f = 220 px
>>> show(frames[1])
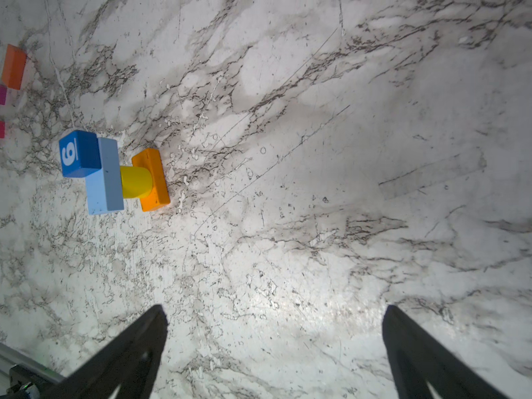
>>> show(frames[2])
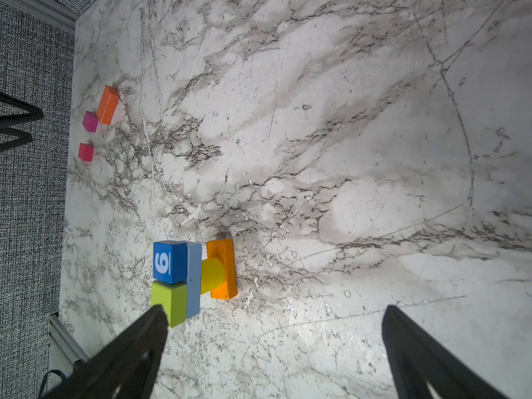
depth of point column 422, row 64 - 14.9 cm.
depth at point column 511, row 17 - 12.3 cm.
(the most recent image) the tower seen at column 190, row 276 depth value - 20.3 cm.
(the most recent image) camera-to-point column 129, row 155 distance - 39.1 cm.
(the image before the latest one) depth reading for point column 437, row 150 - 13.4 cm.
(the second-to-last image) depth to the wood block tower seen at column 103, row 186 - 19.4 cm.
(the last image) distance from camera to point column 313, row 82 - 19.6 cm.
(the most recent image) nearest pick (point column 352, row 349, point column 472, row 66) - Point column 472, row 66.
